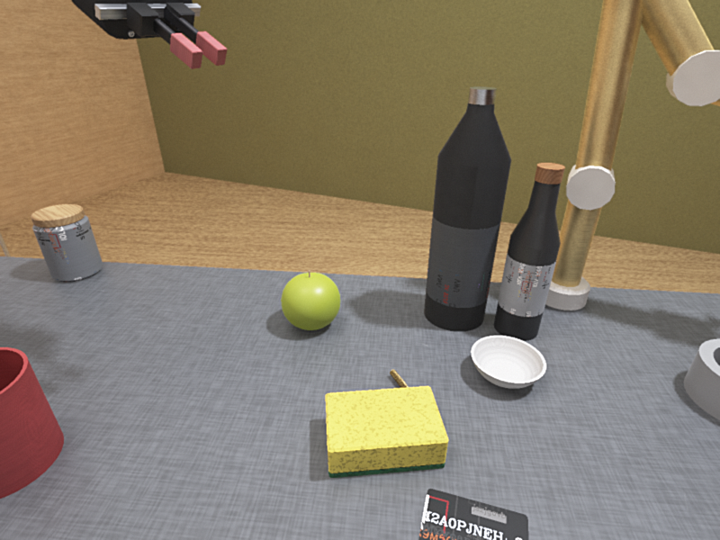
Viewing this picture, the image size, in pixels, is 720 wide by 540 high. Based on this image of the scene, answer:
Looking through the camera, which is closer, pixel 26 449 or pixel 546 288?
pixel 26 449

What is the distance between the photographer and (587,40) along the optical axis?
2.263 m

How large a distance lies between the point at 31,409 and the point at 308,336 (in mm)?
304

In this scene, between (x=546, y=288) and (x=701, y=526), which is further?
(x=546, y=288)

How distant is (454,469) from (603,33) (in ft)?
1.683

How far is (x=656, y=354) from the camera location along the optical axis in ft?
1.824

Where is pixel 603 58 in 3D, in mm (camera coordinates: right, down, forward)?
(288, -251, 504)

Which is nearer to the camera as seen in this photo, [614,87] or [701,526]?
[701,526]

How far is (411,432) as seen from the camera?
1.299 ft

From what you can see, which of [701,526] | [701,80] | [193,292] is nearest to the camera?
[701,526]

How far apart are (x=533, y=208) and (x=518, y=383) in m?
0.206

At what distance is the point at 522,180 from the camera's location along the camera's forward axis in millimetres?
2701

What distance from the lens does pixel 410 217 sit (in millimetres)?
2935

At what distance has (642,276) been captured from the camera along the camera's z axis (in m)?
2.211

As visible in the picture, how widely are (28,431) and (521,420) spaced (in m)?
0.476

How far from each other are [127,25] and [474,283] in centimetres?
45.6

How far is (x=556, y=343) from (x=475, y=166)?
269mm

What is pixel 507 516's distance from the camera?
14.38 inches

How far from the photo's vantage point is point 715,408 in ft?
1.508

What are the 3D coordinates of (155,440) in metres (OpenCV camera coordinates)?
(-0.208, 0.174, 0.433)

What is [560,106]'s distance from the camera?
8.015 feet

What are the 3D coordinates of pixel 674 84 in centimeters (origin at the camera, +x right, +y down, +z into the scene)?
(36.0, -21.3, 48.8)

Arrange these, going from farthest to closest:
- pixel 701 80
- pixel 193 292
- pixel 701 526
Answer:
1. pixel 193 292
2. pixel 701 80
3. pixel 701 526
